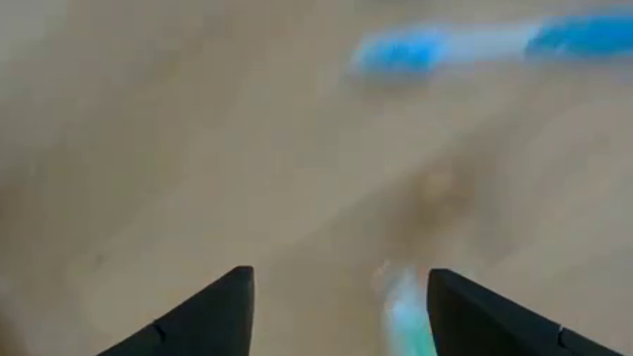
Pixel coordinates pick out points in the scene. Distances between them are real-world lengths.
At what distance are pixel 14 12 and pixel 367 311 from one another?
202 millimetres

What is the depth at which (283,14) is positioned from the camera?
7.43 inches

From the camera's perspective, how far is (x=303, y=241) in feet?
0.585

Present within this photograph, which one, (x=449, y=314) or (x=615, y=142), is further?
(x=615, y=142)

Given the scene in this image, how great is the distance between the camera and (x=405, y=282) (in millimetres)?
172

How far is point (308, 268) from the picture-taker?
177 millimetres

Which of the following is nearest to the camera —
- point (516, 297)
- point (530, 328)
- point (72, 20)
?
point (530, 328)

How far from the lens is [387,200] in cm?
17.6

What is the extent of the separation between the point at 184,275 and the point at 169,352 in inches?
4.93

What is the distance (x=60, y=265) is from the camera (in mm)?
189

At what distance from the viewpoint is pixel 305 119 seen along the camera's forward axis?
0.183 metres

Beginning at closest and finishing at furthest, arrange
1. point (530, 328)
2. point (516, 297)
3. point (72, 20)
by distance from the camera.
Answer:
point (530, 328) → point (516, 297) → point (72, 20)

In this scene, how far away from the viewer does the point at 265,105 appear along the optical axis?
0.186 meters

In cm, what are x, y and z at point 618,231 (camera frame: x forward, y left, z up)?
(16.6, -10.8, -1.9)

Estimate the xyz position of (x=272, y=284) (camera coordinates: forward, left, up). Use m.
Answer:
(0.178, 0.017, -0.042)

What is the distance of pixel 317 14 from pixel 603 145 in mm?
117

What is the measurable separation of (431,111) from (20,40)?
18.1 cm

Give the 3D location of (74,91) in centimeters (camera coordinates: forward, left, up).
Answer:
(19.6, 10.5, 3.7)

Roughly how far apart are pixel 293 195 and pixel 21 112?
128mm

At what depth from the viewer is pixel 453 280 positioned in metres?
0.096

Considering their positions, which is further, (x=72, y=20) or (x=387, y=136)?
(x=72, y=20)

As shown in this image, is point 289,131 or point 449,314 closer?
point 449,314
